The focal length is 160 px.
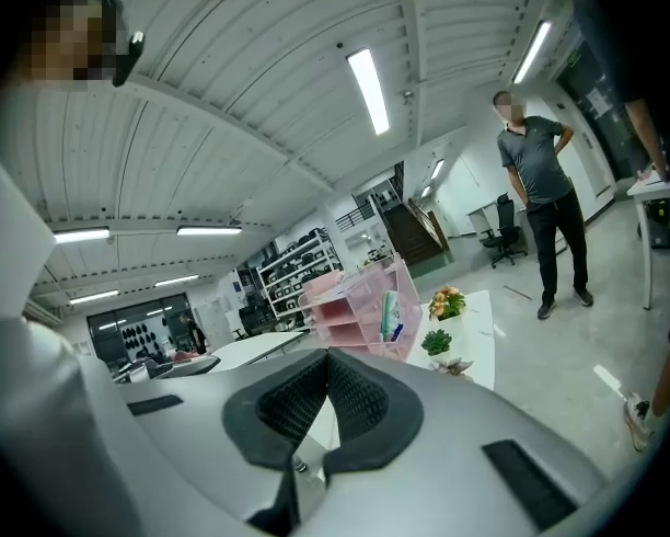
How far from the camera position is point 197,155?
134.4 cm

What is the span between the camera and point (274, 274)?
4097 millimetres

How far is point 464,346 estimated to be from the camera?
344 millimetres

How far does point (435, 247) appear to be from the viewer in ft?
14.614

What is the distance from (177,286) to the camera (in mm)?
3811

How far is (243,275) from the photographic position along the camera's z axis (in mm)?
4578

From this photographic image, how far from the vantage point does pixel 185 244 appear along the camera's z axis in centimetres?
287.8

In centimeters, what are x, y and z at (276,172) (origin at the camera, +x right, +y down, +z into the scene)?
(-91.9, -151.2, 229.4)

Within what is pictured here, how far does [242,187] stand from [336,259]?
2.291 m

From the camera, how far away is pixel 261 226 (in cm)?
390.8

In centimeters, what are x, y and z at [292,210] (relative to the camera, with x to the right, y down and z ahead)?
(-105.2, -144.0, 392.1)

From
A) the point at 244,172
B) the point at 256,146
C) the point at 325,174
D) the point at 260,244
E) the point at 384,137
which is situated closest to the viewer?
the point at 256,146

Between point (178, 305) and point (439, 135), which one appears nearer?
point (439, 135)

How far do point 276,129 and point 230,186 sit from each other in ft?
3.858

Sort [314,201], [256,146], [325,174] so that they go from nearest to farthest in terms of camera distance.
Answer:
[256,146] < [325,174] < [314,201]

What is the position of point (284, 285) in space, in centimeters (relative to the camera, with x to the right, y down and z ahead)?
(-128.2, 43.2, 404.1)

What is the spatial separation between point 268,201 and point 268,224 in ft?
3.504

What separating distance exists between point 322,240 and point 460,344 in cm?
315.2

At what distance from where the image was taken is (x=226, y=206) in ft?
8.417

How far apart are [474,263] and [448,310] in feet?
11.743

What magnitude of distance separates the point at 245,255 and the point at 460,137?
6.319m

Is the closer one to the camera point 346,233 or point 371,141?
point 371,141

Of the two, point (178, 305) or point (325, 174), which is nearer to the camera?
point (325, 174)
